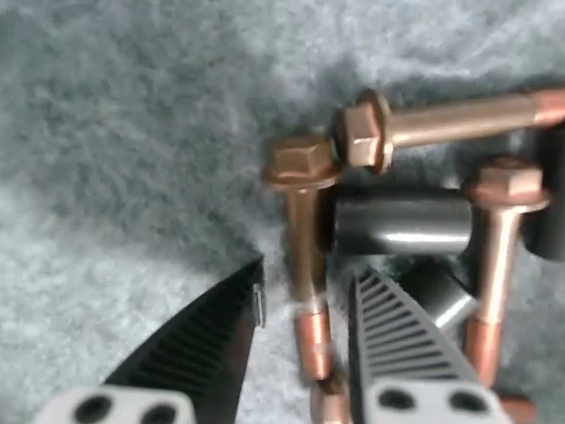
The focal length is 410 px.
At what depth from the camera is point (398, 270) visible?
0.402 ft

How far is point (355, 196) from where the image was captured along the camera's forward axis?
0.10m

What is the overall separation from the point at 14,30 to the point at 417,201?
0.349ft

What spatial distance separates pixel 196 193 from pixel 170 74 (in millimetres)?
31

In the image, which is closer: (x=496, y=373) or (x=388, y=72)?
(x=388, y=72)

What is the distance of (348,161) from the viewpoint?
0.323 ft

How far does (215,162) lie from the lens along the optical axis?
0.11m

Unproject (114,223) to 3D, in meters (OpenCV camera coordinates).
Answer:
(-0.046, 0.003, 0.113)

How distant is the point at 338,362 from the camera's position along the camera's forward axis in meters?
0.13

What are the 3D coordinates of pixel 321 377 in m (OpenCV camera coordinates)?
(0.012, 0.051, 0.126)

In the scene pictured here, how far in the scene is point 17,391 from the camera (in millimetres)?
130

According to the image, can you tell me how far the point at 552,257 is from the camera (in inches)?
4.38

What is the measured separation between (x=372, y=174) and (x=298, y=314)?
0.149 feet

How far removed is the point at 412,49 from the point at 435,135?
0.02 metres

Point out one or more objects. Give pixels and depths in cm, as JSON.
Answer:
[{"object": "dark sleeve", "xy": [403, 225], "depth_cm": 10.3}]

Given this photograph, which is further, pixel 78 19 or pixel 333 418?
pixel 333 418

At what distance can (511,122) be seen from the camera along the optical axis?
10.2 cm
